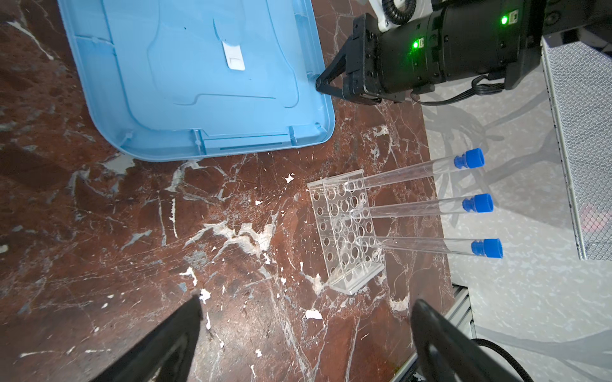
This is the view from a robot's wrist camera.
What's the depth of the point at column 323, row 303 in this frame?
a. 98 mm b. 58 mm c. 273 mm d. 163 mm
c. 273 mm
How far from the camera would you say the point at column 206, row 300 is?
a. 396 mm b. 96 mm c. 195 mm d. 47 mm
c. 195 mm
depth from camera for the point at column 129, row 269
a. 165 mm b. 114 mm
a. 165 mm
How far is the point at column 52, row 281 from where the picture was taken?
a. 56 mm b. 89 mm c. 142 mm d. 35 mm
c. 142 mm
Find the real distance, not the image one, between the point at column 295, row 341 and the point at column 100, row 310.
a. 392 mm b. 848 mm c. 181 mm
c. 181 mm
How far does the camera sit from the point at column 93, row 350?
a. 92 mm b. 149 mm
b. 149 mm
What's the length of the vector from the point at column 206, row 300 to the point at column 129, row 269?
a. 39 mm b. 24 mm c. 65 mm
c. 65 mm
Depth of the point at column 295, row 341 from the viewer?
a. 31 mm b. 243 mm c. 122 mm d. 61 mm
b. 243 mm
